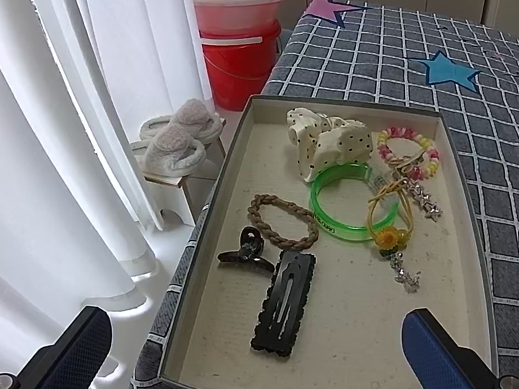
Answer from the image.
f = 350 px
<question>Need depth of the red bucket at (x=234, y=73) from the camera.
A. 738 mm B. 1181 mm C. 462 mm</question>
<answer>B.</answer>
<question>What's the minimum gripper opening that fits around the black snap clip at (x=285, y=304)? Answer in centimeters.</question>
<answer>2.8 cm</answer>
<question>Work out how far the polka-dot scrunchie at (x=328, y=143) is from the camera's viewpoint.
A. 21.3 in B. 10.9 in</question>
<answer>B.</answer>
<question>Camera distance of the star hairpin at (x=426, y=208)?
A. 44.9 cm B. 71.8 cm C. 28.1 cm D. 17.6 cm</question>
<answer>C.</answer>
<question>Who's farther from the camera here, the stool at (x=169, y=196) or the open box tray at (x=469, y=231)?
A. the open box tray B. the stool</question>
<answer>B.</answer>
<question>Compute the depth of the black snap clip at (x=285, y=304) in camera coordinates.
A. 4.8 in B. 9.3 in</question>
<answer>B.</answer>
